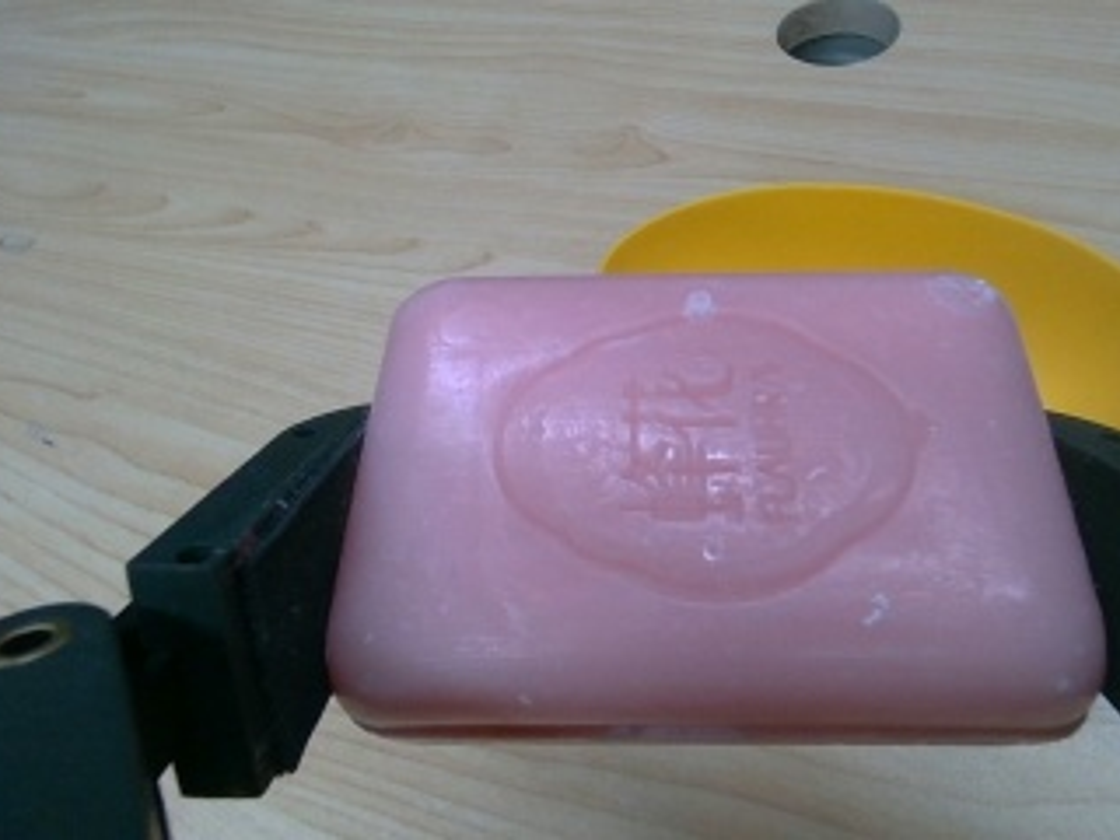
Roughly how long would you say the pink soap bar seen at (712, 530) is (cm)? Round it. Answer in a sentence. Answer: The physical length of the pink soap bar seen at (712, 530) comes to roughly 7cm.
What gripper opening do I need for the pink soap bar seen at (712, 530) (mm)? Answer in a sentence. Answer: A gripper closing on the pink soap bar seen at (712, 530) needs an opening of about 48mm.
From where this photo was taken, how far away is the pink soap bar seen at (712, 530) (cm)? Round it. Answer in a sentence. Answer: The distance between the lens and the pink soap bar seen at (712, 530) is 7cm.
